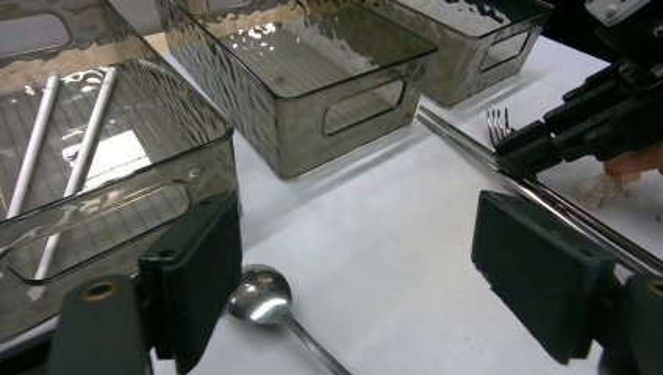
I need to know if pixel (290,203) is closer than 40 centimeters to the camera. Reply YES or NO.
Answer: YES.
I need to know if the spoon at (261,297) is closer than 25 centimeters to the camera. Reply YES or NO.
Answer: YES.
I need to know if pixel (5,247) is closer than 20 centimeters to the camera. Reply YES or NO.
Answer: YES.
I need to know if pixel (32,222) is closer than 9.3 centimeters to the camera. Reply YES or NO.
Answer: NO.
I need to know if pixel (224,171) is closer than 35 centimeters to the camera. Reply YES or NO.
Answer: YES.
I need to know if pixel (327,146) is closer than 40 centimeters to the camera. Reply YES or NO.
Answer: YES.
